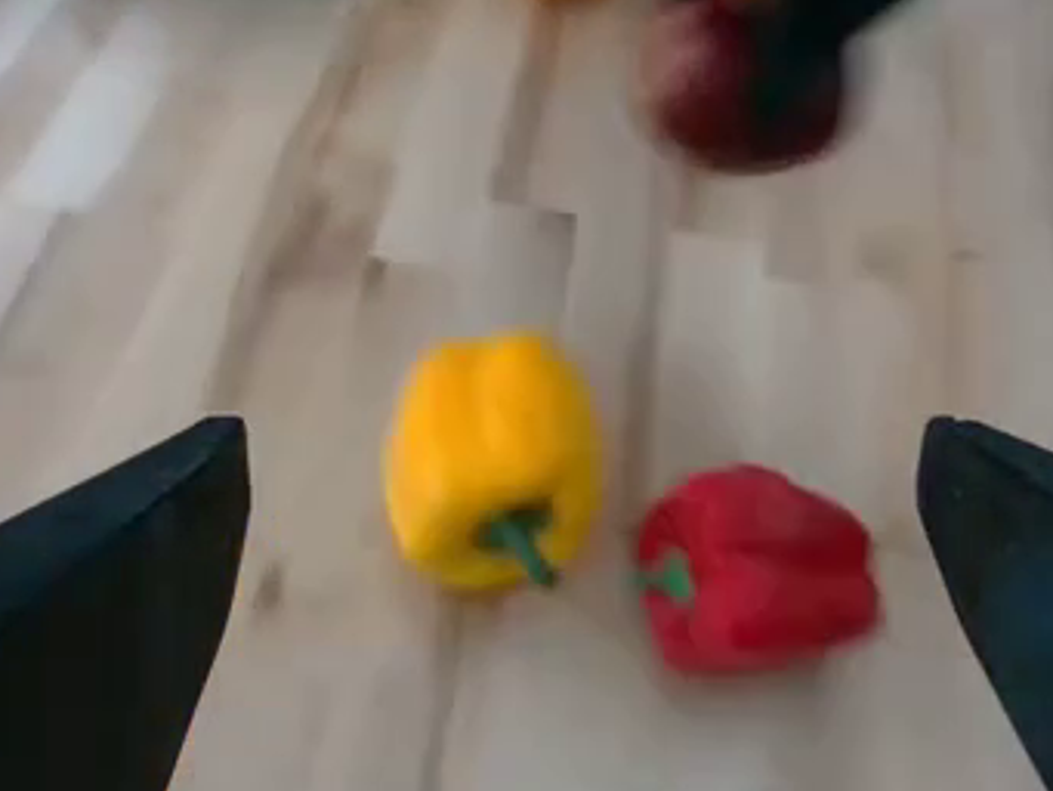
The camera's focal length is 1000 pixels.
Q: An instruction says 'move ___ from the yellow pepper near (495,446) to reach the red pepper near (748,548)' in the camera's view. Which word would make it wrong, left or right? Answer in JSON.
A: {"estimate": "left"}
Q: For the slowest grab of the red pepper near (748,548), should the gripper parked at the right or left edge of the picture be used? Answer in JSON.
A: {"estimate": "left"}
